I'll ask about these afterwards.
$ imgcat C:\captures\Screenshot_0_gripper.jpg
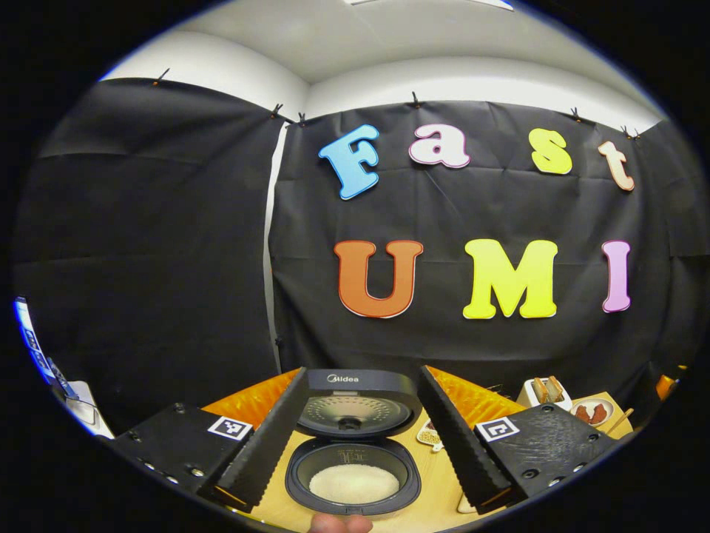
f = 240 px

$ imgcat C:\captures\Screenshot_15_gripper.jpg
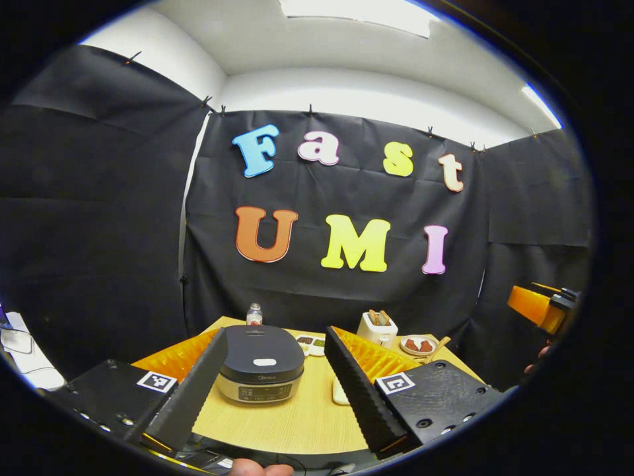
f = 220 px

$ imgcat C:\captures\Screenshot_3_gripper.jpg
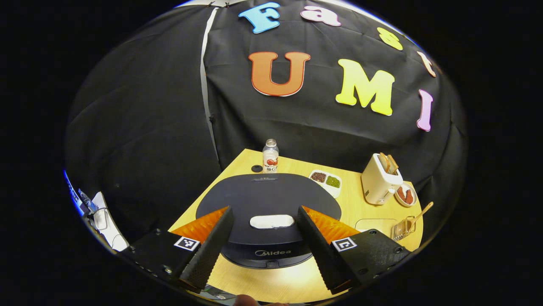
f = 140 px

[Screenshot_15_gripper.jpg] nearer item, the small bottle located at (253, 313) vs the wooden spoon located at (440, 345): The wooden spoon
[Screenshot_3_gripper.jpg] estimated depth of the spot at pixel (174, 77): 0.448 m
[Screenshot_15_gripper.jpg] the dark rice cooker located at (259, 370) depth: 0.343 m
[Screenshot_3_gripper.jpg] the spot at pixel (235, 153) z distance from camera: 0.943 m
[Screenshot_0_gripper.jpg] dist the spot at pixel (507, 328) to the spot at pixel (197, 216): 1.021 m
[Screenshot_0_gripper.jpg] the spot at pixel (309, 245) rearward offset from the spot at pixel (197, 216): 0.250 m
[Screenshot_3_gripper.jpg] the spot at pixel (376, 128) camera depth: 0.568 m
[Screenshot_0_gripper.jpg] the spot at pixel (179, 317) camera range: 0.552 m
